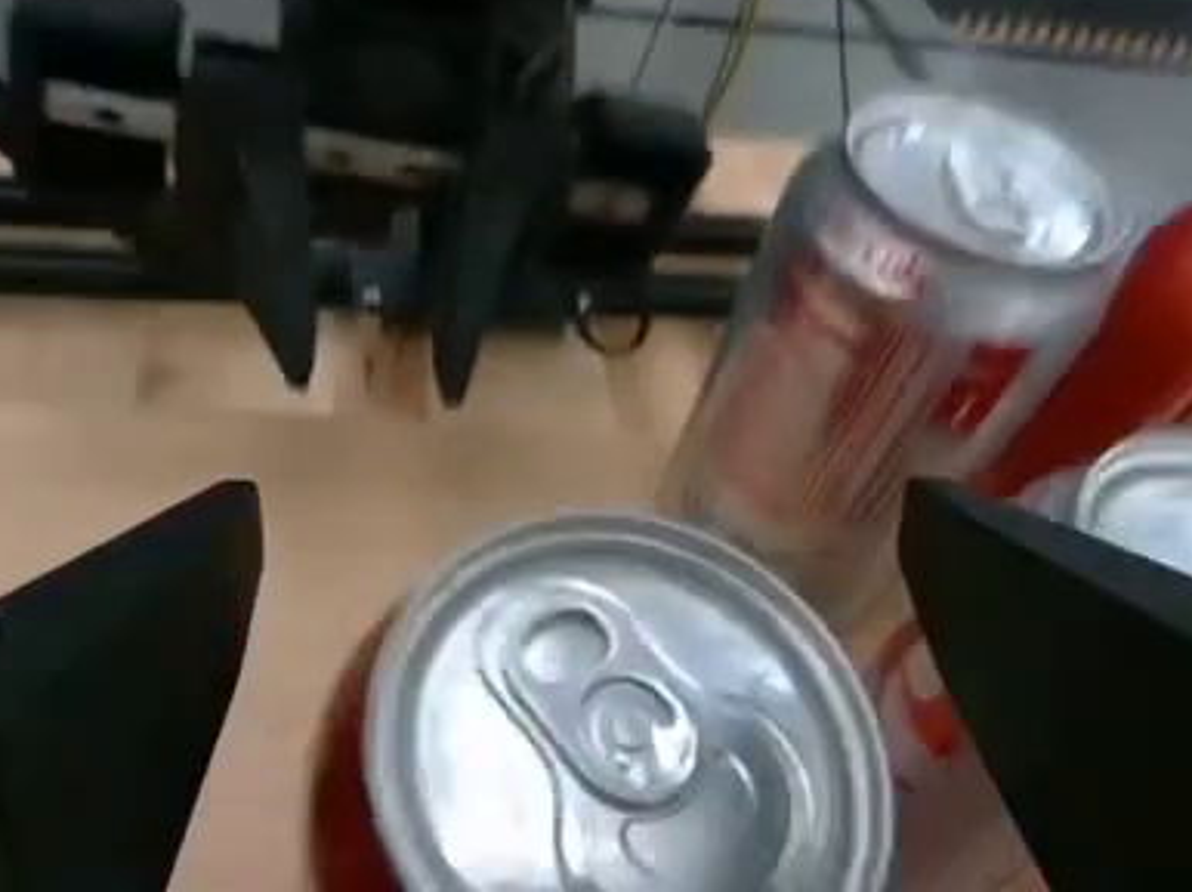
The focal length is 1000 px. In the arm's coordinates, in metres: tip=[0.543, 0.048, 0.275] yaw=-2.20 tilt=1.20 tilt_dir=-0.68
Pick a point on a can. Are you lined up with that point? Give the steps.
Can: at (622, 705)
Where the gripper would land, going straight down: (542, 680)
Offset right in the image ≈ 0.010 m
Offset up in the image ≈ -0.002 m
Image right, in the arm's axes = (cos(yaw), sin(yaw)) = (cos(-2.20), sin(-2.20)) = (-0.589, -0.808)
Image up, in the arm's axes = (-sin(yaw), cos(yaw)) = (0.808, -0.589)
Move = offset right × image right + offset up × image up = 0.010 × (-0.589, -0.808) + (-0.002) × (0.808, -0.589) = (-0.008, -0.007) m
Goal = tip + move = (0.543, 0.048) + (-0.008, -0.007) = (0.535, 0.041) m
Length of the move = √((-0.008)² + (-0.007)²) = 0.011 m
Lined up (within 0.02 m)? 0.011 < 0.02, so yes
